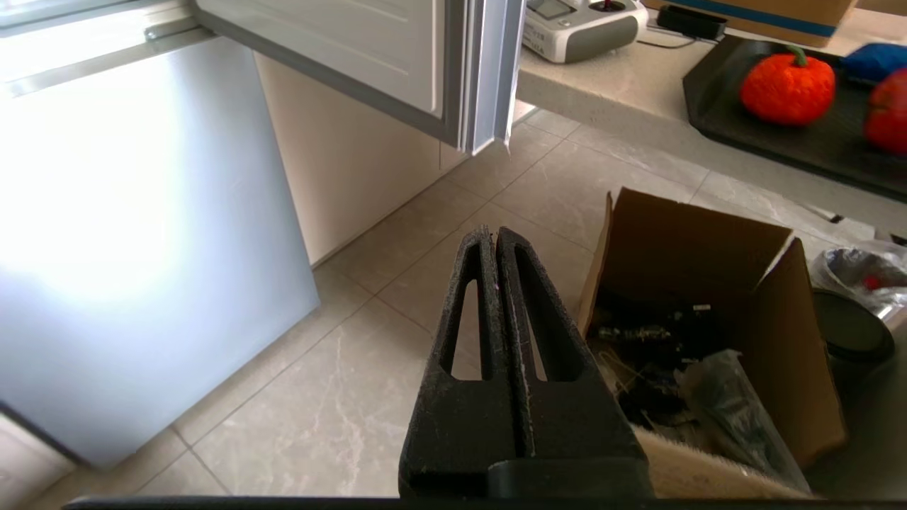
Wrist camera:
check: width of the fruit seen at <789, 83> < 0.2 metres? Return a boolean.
True
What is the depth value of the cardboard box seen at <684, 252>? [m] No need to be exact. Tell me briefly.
It's about 1.16 metres away.
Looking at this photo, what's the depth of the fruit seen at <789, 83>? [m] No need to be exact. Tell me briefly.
About 0.45 metres.
